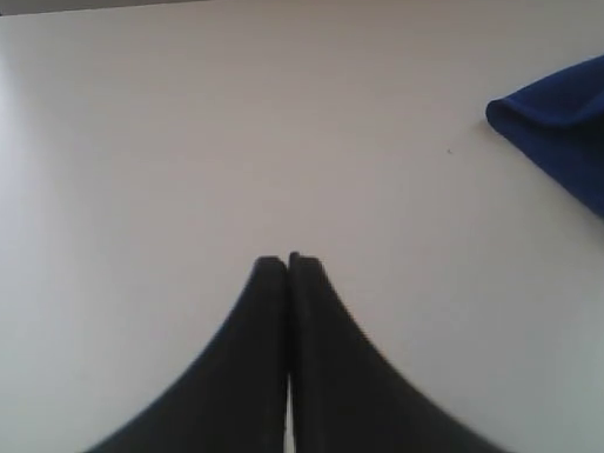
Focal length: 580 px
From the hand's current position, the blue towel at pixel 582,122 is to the right.
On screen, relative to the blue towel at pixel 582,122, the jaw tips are lower.
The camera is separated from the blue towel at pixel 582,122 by 15.7 inches.
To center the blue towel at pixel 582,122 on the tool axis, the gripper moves 8.1 inches to the right and 2.1 inches down.
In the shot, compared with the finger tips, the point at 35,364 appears lower.
